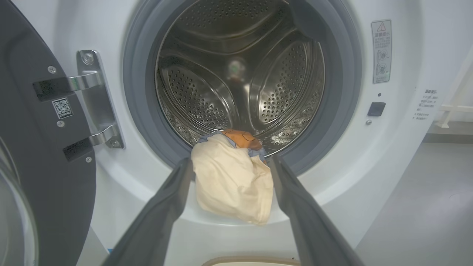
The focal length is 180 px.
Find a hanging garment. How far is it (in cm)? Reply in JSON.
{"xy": [232, 184], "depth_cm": 31.0}
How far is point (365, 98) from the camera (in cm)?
26.7
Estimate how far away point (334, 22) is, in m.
0.215
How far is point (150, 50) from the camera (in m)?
0.223
